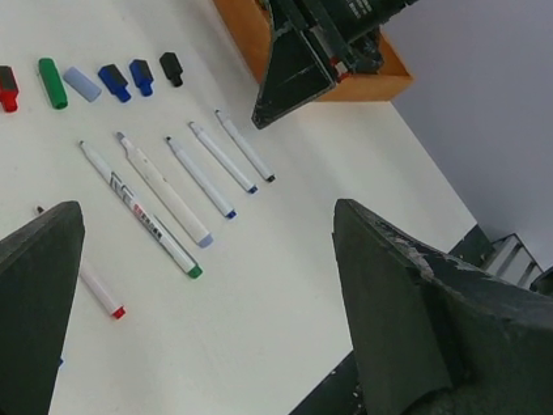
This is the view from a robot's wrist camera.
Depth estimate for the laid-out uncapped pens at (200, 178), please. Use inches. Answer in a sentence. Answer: The picture puts the laid-out uncapped pens at (200, 178) at a depth of 16.7 inches.
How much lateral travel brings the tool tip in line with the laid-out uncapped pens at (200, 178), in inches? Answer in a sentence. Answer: Seen from the wrist camera, the laid-out uncapped pens at (200, 178) are offset from the fingertips by 0.3 inches to the left.
